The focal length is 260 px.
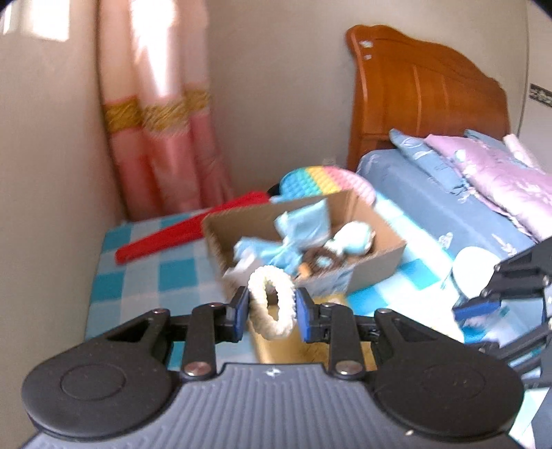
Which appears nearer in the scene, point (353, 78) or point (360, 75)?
point (360, 75)

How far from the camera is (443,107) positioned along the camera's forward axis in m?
1.08

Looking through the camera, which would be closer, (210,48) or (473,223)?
(473,223)

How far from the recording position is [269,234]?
1.212 feet

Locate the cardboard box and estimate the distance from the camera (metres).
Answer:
[376, 263], 0.288 metres

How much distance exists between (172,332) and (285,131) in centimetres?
114.4

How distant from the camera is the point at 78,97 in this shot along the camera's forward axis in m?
0.29

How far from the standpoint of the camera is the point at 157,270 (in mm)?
342

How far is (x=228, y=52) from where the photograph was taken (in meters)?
0.83

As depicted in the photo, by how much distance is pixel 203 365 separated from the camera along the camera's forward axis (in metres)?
0.06

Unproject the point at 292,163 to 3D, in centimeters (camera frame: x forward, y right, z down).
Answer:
(123.0, 9.7, -33.4)

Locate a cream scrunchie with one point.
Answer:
[273, 307]

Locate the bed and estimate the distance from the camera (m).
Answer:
(466,193), 0.774 m

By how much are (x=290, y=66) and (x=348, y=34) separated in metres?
0.32

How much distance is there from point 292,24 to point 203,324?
117.3 cm

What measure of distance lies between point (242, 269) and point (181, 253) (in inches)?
7.06

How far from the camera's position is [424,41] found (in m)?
0.93

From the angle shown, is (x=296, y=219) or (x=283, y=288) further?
(x=296, y=219)

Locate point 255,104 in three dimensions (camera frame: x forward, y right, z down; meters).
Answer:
(1.001, -0.072, -0.544)

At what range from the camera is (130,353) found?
0.06 m
